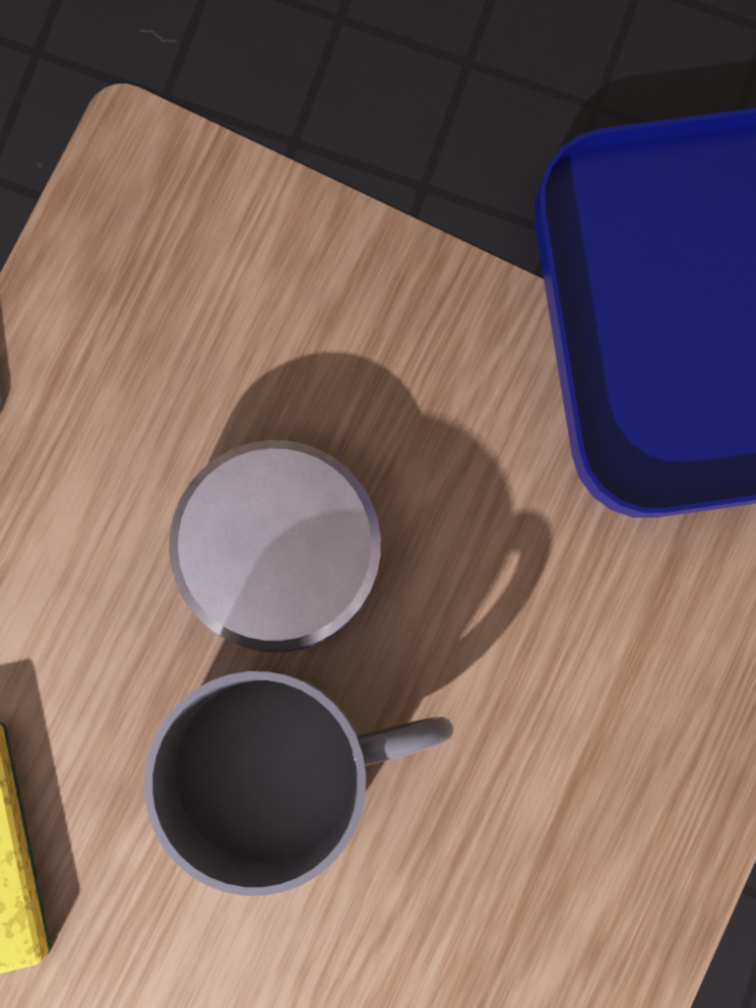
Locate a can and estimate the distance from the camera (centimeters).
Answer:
(275, 545), 62.7 centimeters

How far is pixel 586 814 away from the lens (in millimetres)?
652

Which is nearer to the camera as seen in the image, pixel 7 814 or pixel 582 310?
pixel 7 814

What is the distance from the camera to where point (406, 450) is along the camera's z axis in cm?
66.8

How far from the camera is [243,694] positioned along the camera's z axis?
65.1cm

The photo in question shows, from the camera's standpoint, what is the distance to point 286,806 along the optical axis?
0.646 metres

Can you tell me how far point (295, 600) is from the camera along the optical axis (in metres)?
0.625

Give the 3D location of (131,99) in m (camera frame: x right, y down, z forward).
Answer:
(-0.107, -0.175, 0.682)

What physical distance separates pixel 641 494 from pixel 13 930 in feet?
1.019

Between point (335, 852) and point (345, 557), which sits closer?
point (335, 852)

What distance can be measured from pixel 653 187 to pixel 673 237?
0.024 meters

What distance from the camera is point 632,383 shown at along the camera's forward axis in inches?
26.39

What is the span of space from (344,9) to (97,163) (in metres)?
0.128

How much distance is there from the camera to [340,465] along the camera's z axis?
634 millimetres

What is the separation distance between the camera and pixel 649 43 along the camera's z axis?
0.691 m

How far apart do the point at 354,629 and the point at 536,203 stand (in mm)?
198

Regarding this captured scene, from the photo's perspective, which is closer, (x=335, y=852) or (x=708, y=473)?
(x=335, y=852)

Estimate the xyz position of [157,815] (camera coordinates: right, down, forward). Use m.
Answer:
(-0.079, 0.112, 0.565)
